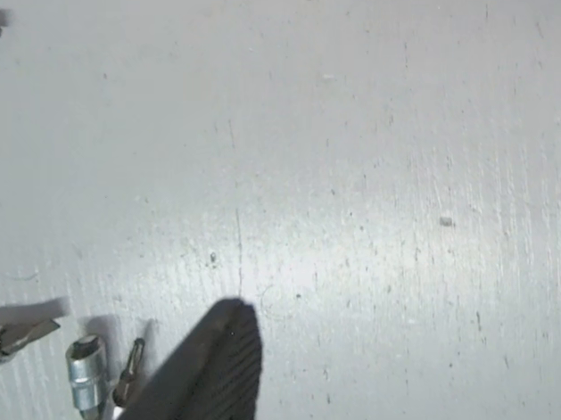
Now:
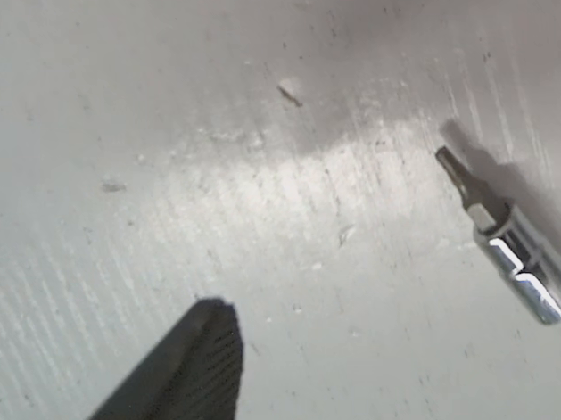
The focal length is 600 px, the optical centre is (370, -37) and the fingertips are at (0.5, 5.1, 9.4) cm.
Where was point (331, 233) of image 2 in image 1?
out of view
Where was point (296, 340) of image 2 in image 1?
[537, 360]
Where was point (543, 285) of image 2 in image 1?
out of view
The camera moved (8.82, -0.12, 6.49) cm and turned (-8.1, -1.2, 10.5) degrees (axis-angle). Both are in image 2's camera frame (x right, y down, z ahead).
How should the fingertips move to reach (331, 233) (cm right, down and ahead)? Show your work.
In image 1: out of view, so can't triangulate
Depth by eye ≈ 12.0 cm
Right of the camera ≈ -0.8 cm
Down from the camera ≈ 5.0 cm
From the fingertips = (right, down, depth) − fingertips = (-0.8, 5.0, 12.0) − (0.5, 5.1, 9.4) = (-1.3, -0.1, 2.6) cm
Would closing now pinch that exact spot? no
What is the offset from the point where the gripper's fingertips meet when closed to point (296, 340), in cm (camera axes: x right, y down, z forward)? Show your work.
In image 1: (537, 360)
Lens distortion: small
Without the rotation = (537, 360) rotated by (8.1, 1.2, -10.5) degrees = (595, 216)
Shift in x = 595 − 296 = 299 px
Pixels from centre = 595 − 370 = 225 px
Depth = (focal length × move right − pixels from centre × move ahead) / shift = (600 × 8.82 − 225 × 6.49) / 299 = (5292 − 1460.25) / 299 = 3831.75 / 299 = 12.8 cm
Right of the camera ≈ -1.6 cm
Down from the camera ≈ 7.5 cm
From the fingertips = (right, down, depth) − fingertips = (-1.6, 7.5, 12.8) − (0.5, 5.1, 9.4) = (-2.1, 2.4, 3.4) cm
Would closing now pinch that exact spot? no
